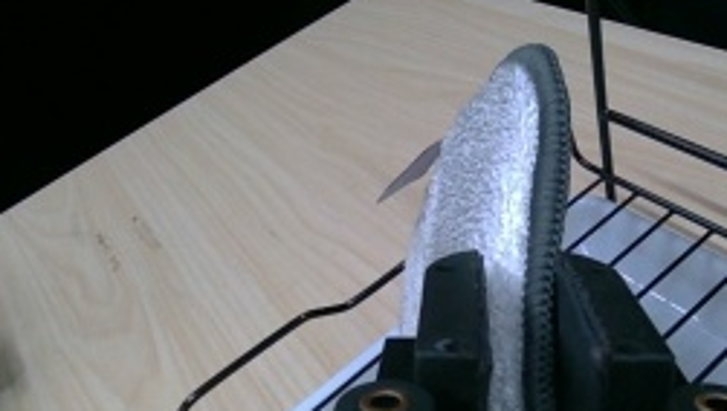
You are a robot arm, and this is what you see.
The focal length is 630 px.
Which is farther away in this picture, the spot at pixel (456,377) or the spot at pixel (713,261)?
spot at pixel (713,261)
Measure the spot at pixel (470,366) to the spot at pixel (653,65), straight line. [centimeters]
33.9
Which is nearer to us in this shot, the spot at pixel (470,366) or the spot at pixel (708,33)?
spot at pixel (470,366)
From where the camera stands, is the spot at pixel (615,238) or the spot at pixel (262,235) closer?
spot at pixel (615,238)
What distance is the spot at pixel (653,65) from the camera at? [centimeters]
35.5
